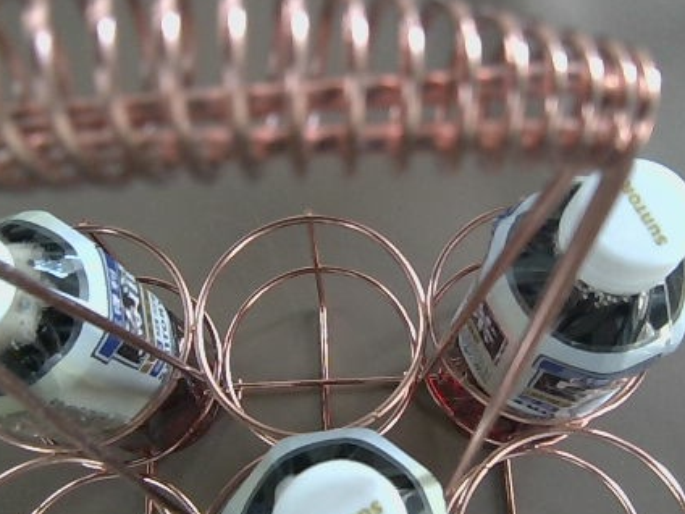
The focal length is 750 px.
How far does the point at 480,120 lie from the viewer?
0.107 m

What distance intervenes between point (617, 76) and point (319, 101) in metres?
0.044

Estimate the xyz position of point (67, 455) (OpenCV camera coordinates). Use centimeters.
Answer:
(-12.2, 8.8, 33.4)

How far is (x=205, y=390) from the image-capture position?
0.352 meters

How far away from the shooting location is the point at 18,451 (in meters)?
0.375

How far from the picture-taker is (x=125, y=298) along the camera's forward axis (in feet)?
0.822

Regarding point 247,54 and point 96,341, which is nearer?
point 96,341

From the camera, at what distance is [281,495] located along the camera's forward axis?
0.172 metres

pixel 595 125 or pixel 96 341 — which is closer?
pixel 595 125

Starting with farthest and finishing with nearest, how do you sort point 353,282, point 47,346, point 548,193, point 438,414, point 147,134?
point 353,282 → point 438,414 → point 47,346 → point 548,193 → point 147,134

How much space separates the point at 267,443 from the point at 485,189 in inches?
7.24

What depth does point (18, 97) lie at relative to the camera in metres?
0.101

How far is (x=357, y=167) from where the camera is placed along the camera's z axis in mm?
422

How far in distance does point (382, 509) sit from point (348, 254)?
0.252 m

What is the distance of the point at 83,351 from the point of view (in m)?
0.230

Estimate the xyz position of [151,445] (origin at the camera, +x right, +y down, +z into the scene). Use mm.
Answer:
(-88, 87, 347)

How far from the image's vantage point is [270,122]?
4.11 inches

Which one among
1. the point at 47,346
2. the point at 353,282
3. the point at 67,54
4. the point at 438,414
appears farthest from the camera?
the point at 67,54

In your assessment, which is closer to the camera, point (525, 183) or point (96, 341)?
point (96, 341)

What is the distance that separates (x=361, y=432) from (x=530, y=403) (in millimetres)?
84

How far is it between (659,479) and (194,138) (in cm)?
33.7

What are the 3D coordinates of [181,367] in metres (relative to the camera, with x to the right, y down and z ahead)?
(-0.062, 0.043, 0.292)

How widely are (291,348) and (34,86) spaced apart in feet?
0.982
